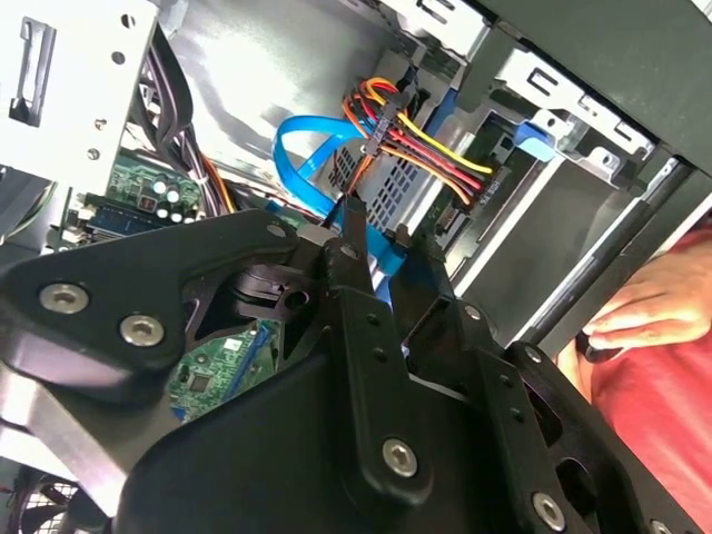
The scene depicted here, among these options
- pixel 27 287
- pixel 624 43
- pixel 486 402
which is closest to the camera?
pixel 27 287

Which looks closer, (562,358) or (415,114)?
(415,114)

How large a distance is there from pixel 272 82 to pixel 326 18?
0.05 m

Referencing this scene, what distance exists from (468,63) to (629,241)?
117 millimetres

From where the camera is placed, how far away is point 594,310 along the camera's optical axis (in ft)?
0.71

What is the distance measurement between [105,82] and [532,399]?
0.482 feet

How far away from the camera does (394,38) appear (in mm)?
291

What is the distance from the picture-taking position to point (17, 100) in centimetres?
12.3

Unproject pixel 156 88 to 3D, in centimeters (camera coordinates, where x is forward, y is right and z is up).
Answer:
(16.7, -7.6, 6.7)

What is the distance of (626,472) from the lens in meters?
0.09

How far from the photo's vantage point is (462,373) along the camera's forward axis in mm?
102

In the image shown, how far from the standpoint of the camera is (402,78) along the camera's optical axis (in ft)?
0.83

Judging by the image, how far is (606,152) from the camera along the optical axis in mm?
185

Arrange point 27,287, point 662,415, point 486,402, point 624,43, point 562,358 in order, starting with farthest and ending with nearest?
1. point 662,415
2. point 562,358
3. point 624,43
4. point 486,402
5. point 27,287

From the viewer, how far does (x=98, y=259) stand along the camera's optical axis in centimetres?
7.8

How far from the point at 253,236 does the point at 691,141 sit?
17.7 centimetres

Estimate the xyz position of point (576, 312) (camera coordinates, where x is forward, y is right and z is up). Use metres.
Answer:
(0.214, 0.109, -0.024)

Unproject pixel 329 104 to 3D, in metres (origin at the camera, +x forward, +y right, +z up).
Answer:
(0.307, -0.017, 0.111)

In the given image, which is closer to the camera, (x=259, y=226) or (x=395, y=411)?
(x=395, y=411)

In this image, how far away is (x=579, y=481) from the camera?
0.320ft

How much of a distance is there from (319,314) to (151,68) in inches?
4.74

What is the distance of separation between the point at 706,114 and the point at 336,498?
0.641 ft

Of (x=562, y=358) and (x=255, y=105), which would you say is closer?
(x=255, y=105)
